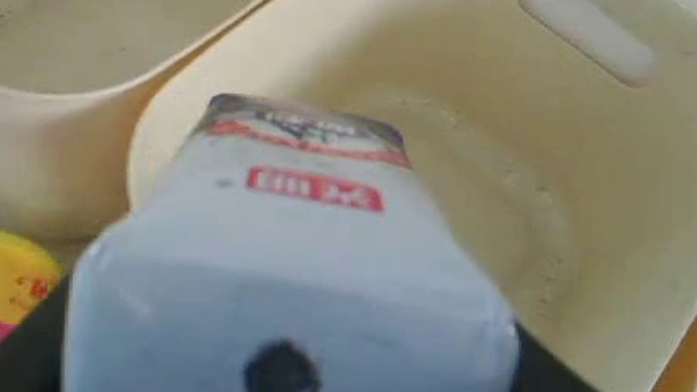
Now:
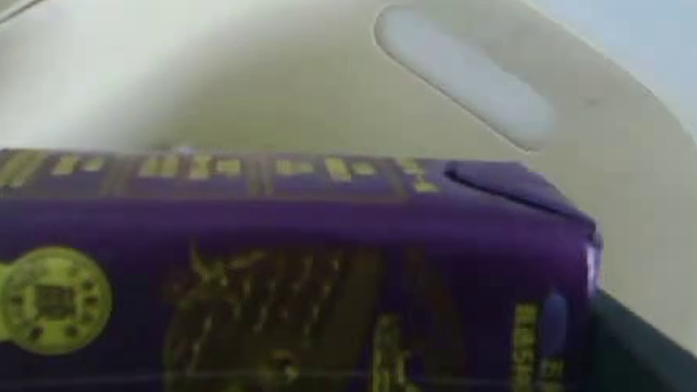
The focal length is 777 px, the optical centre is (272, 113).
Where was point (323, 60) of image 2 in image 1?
[475, 15]
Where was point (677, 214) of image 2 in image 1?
out of view
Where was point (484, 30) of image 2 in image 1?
out of view
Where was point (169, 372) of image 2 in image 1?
on the gripper
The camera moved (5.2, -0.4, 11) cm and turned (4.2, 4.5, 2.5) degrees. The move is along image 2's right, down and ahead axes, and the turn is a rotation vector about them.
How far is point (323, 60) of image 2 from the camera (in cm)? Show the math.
Match in image 1: (475, 15)
Lens distortion: small
Without the rotation = (475, 15) rotated by (-4.2, -4.5, -2.5) degrees = (407, 66)
Shift in x = 407 − 323 = 84 px
Pixels from centre = 407 − 272 = 135 px
Depth = (focal length × move right − pixels from centre × move ahead) ÷ shift = (777 × 5.2 − 135 × 11) ÷ 84 = (4040.4 − 1485) ÷ 84 = 2555.4 ÷ 84 = 30.4 cm
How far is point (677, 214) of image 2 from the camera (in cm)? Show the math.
Match in image 1: out of view, so can't triangulate
Estimated depth ≈ 22.1 cm
